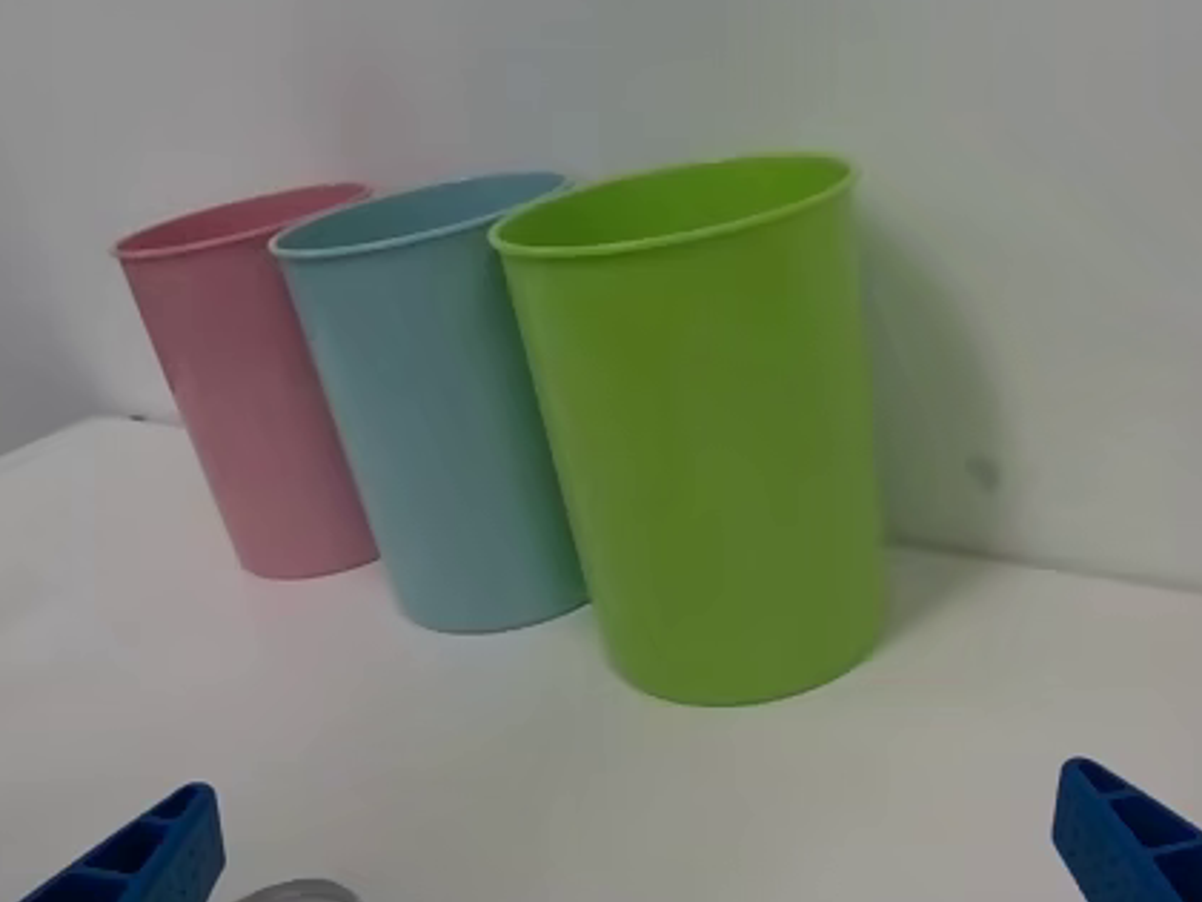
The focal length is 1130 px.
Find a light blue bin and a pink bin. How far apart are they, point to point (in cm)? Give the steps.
Light blue bin: pixel (413, 336), depth ≈ 55.2 cm
Pink bin: pixel (213, 302), depth ≈ 65.1 cm
Difference across the image ≈ 14.0 cm
Depth difference = 65.1 - 55.2 = 9.9 cm
Straight-line distance = √(difference across the image² + depth difference²) = √(14.0² + 9.9²) = 17.1 cm
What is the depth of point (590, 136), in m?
0.640
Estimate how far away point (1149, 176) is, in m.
0.482
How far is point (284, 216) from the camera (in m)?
0.765
